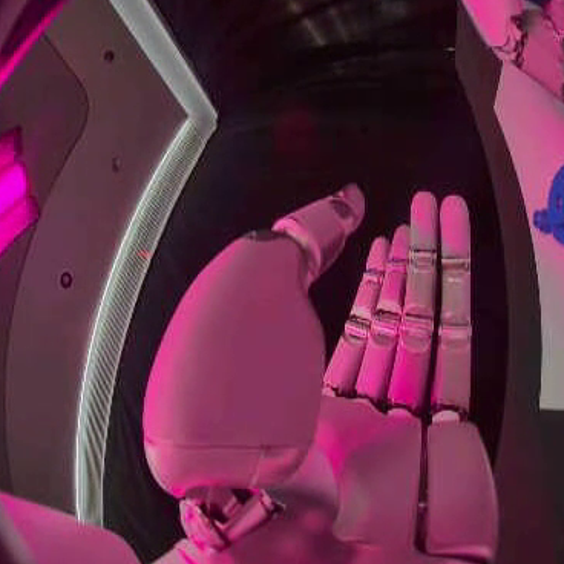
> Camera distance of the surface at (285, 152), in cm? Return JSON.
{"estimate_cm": 96}
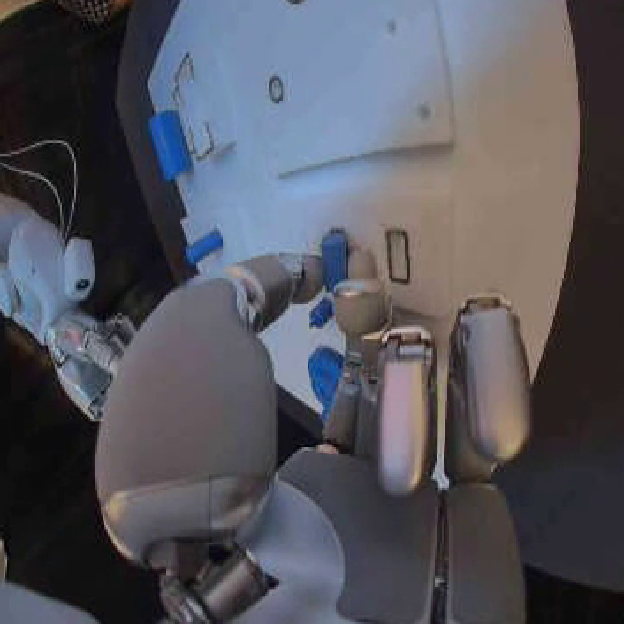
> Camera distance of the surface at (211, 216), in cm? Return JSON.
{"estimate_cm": 23}
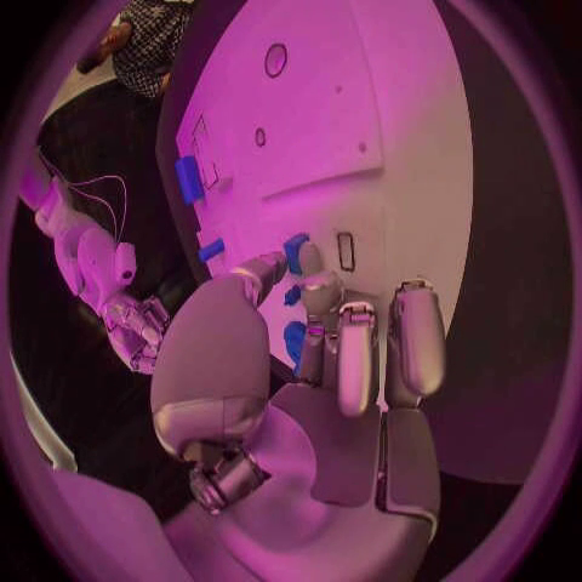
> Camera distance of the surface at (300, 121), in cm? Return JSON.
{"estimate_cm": 9}
